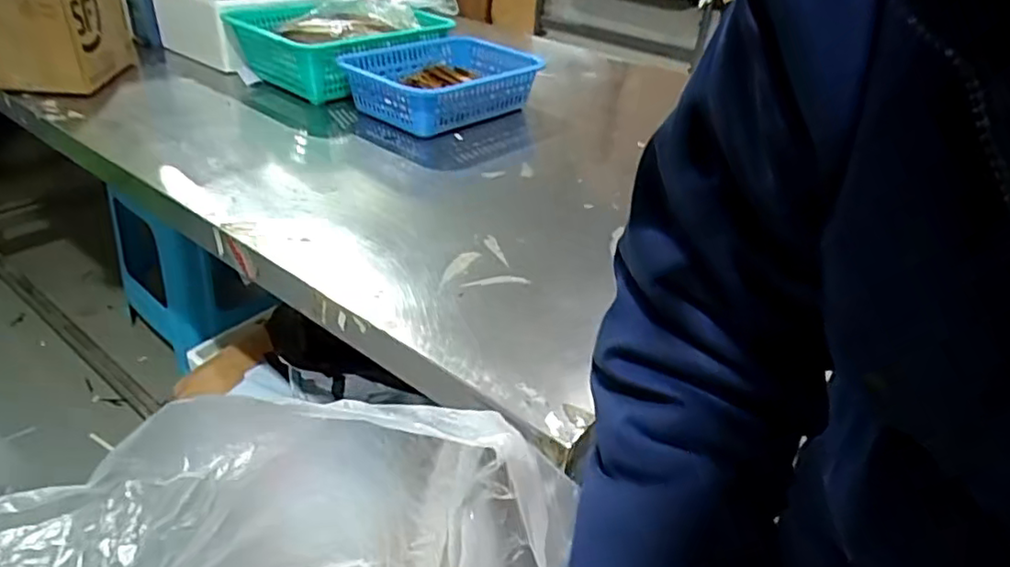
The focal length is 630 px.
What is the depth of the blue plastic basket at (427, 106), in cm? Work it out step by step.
Opposite edges: (353, 101), (544, 66)
Physical size ~ 29.9 cm
Size in the image = sqrt((544 - 353)**2 + (101 - 66)**2) = 194 px
Distance from the camera = focal length * physical size / size in the image = 630 * 29.9 / 194 = 97.1 cm
